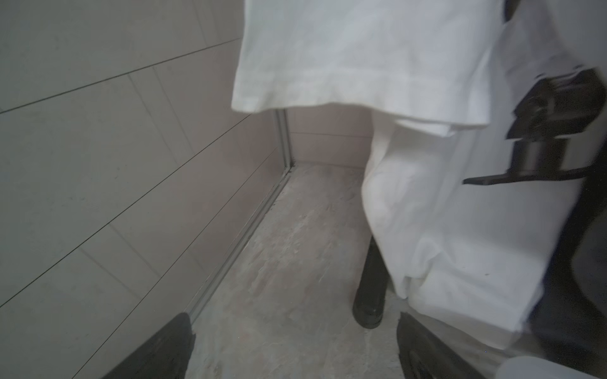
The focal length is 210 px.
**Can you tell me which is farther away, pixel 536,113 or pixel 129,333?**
pixel 129,333

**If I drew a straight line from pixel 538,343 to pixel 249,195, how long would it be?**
49.0cm

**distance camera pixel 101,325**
27.6cm

